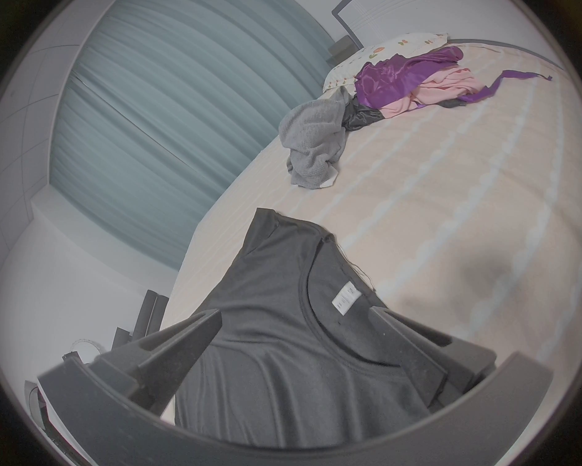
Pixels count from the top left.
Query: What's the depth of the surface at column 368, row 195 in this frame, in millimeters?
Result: 212mm
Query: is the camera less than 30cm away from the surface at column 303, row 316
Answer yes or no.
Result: yes
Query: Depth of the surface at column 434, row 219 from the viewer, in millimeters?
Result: 132mm
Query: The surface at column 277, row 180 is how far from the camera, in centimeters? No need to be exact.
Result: 48cm
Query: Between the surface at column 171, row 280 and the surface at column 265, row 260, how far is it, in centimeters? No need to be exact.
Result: 255cm
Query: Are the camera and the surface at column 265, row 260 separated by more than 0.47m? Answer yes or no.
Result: no
